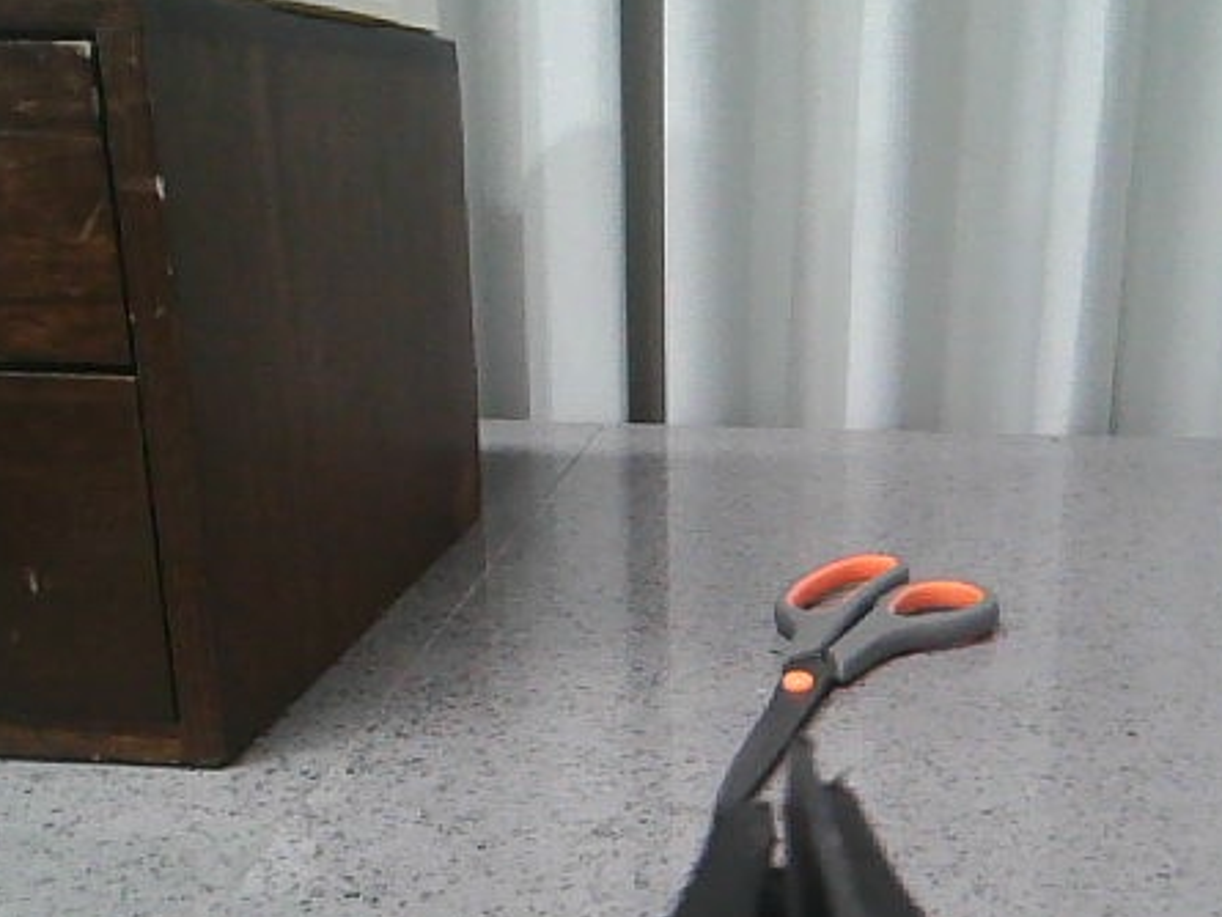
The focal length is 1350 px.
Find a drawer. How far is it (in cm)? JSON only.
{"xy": [4, 188], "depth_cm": 33.2}
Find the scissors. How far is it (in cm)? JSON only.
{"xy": [852, 613], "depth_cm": 48.6}
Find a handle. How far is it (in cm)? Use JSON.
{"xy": [946, 613], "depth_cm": 48.4}
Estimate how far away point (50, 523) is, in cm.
35.9
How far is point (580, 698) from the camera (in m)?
0.43
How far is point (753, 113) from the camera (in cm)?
74.8
